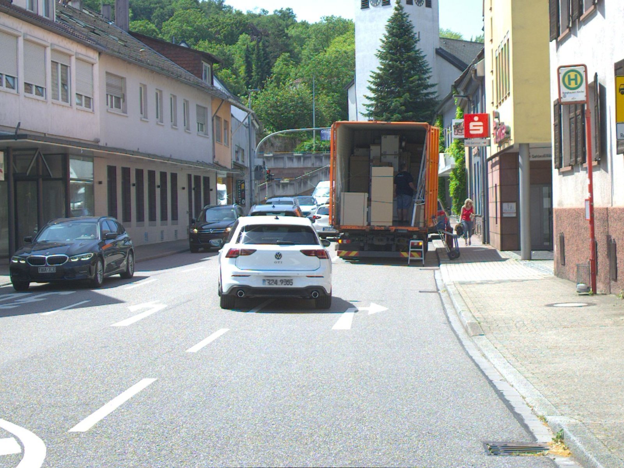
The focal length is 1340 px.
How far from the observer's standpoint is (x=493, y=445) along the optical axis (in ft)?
29.0

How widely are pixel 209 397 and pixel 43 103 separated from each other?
1109 inches

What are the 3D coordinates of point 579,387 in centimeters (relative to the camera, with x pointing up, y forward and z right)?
(-133, 1163, 233)

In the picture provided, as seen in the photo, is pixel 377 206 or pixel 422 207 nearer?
pixel 377 206

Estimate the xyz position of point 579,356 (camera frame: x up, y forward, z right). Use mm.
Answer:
(-1300, 14254, 2850)

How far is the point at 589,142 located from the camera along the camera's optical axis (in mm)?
24312

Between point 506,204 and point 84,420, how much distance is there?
1367 inches

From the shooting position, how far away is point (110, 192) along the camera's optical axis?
148 feet

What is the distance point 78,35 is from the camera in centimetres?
4083

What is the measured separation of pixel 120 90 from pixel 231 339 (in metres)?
32.0

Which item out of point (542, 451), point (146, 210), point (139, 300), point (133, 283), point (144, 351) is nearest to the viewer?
point (542, 451)

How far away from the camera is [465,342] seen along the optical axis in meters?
16.1

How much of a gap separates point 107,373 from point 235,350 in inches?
101

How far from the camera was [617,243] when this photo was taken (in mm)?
21746

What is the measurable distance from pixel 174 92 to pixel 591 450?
4737 cm

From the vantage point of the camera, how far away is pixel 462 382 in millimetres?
12118

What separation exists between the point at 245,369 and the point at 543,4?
24.3m

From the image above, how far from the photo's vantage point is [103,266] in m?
27.8

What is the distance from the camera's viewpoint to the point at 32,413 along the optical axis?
32.9 feet

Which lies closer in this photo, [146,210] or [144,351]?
[144,351]

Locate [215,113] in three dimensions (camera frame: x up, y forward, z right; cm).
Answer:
(567, 6307, -454)

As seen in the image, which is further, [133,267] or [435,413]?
[133,267]

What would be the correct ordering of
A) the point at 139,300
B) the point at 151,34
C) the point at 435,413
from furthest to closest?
the point at 151,34 → the point at 139,300 → the point at 435,413
